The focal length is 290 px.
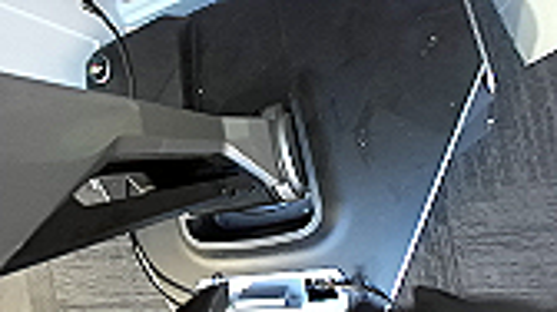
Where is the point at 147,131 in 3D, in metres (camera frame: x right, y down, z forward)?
(-0.074, -0.017, 0.174)

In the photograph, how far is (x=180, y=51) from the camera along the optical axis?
0.517m

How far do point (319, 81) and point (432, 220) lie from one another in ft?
1.430

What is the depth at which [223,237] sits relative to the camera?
0.449 meters

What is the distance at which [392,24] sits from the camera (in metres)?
0.388

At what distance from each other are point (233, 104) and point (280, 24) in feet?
0.507

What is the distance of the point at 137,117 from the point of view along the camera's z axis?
0.168 meters

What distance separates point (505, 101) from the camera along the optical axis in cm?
58.6

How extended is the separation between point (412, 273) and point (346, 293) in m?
0.364

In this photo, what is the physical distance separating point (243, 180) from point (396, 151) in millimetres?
208

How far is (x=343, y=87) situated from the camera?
0.403 m

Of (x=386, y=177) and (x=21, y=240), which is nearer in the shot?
(x=21, y=240)

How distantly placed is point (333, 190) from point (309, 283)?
0.131 meters

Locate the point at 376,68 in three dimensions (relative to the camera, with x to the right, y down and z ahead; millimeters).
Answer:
(143, -122, 390)

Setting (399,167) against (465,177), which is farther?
(465,177)

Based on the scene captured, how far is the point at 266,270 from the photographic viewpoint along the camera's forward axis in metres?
0.417

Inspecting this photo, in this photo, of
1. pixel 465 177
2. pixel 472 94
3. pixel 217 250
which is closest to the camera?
pixel 472 94

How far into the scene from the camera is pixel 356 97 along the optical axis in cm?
39.5

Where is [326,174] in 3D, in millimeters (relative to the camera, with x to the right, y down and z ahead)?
(77, 22, 399)

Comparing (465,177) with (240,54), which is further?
(465,177)

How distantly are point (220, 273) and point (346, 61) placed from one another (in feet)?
1.191

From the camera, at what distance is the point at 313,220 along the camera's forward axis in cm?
37.6

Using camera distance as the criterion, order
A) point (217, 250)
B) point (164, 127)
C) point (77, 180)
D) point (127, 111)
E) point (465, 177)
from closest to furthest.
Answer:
point (77, 180)
point (127, 111)
point (164, 127)
point (217, 250)
point (465, 177)
